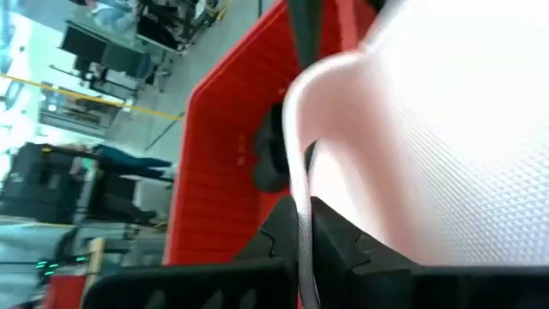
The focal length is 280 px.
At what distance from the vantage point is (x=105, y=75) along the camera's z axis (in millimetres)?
5244

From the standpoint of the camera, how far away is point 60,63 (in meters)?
4.830

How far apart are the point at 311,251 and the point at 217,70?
0.514 metres

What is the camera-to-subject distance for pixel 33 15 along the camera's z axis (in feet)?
14.957

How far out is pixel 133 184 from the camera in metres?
3.488

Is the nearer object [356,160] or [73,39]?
[356,160]

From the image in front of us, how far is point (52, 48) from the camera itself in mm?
4781

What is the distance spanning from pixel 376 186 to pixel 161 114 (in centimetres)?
509.8

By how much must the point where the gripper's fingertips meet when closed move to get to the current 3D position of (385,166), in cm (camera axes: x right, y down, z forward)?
(5.1, -1.4, 4.6)

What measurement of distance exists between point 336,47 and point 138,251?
264.5cm

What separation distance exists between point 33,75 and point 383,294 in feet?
20.781

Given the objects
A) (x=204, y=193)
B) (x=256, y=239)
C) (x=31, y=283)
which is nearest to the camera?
(x=256, y=239)

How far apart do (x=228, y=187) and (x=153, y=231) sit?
2.854 meters

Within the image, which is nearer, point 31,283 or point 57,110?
point 31,283

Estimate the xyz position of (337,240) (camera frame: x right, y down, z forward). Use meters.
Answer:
(0.015, 0.021, 0.069)

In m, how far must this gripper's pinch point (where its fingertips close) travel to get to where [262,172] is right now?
0.500

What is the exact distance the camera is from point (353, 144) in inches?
6.22

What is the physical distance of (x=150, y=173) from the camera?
323.9 centimetres

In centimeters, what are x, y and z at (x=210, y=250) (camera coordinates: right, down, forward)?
(-12.7, 17.9, 53.4)

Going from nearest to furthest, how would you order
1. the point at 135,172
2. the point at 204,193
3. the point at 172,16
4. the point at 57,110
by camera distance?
the point at 204,193 → the point at 135,172 → the point at 172,16 → the point at 57,110

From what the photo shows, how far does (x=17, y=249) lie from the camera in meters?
2.427

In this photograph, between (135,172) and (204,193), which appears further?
(135,172)

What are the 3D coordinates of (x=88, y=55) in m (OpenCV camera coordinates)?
(-3.242, -1.762, 4.741)

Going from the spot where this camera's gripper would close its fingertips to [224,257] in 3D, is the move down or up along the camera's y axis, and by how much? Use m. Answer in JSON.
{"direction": "down", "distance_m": 0.178}

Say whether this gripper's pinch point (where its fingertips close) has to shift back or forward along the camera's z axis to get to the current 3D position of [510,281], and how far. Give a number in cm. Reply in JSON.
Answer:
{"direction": "back", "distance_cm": 7.5}

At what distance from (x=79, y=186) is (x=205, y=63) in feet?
7.039

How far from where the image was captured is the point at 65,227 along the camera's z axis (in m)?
2.602
